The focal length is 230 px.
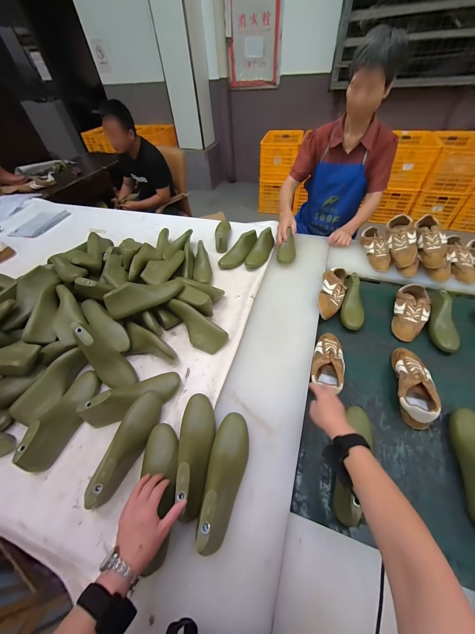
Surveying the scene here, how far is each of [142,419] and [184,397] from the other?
117mm

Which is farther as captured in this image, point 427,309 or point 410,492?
point 427,309

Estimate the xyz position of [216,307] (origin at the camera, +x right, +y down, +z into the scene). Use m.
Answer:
(-0.080, -0.036, 0.868)

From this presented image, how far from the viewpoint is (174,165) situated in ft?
6.188

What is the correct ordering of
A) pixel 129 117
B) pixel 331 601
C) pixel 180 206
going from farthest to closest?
pixel 180 206 → pixel 129 117 → pixel 331 601

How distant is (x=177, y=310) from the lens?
773 mm

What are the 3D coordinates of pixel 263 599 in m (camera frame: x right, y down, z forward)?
(0.045, 0.487, 0.398)

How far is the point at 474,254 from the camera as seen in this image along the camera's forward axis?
0.905 meters

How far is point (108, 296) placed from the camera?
2.294 ft

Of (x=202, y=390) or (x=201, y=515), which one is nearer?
(x=201, y=515)

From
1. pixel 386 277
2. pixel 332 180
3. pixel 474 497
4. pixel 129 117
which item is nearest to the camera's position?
pixel 474 497

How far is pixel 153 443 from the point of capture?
54.4cm

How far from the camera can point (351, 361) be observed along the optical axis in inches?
29.04

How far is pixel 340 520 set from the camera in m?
0.477

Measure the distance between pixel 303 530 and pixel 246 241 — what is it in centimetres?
95.3

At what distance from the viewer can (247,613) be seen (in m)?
0.389

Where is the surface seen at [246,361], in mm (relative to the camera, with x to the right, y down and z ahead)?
(26, 136, 703)

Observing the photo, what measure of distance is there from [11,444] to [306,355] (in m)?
0.812

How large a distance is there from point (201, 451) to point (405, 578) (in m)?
0.369

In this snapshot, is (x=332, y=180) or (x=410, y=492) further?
(x=332, y=180)

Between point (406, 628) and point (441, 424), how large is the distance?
0.523m

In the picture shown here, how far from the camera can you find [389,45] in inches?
31.01

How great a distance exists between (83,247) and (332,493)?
1297 millimetres
